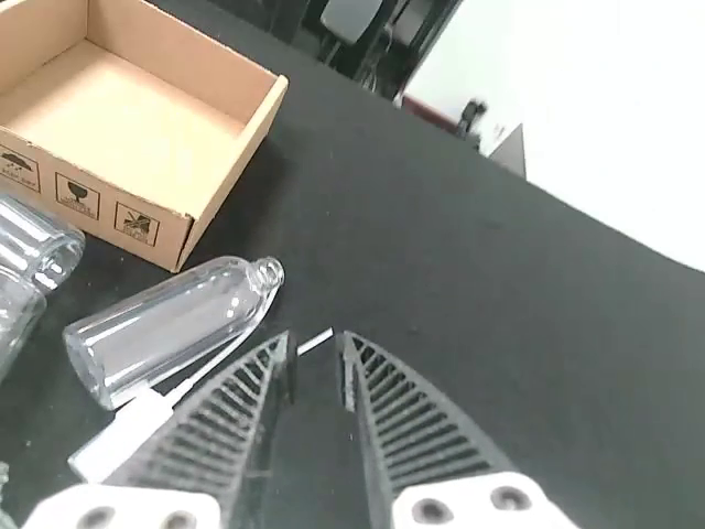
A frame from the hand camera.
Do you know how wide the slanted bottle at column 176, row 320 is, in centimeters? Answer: 4.2 centimeters
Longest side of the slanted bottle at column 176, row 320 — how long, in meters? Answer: 0.122 meters
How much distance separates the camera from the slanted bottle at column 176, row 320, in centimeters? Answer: 23.7 centimeters
